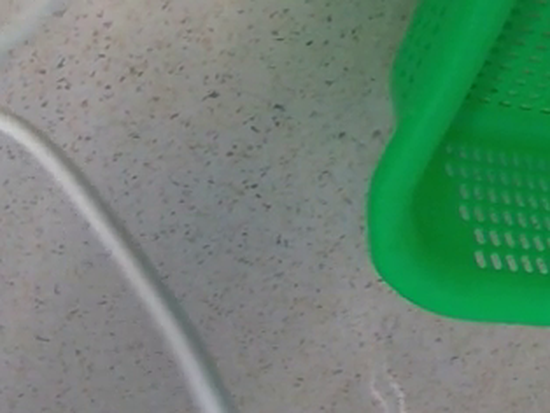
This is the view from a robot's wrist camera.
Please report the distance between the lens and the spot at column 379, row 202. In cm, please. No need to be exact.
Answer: 23
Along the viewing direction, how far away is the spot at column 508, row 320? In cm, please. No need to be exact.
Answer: 29
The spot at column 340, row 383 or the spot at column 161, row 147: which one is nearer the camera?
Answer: spot at column 161, row 147
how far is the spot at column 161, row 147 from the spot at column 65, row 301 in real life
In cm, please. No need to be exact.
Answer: 12
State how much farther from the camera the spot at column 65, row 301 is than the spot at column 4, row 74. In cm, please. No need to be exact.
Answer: 10
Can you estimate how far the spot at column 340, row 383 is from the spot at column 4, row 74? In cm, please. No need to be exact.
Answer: 31
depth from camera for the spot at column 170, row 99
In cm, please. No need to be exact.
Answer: 30
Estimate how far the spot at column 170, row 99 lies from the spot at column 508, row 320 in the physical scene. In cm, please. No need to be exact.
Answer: 17
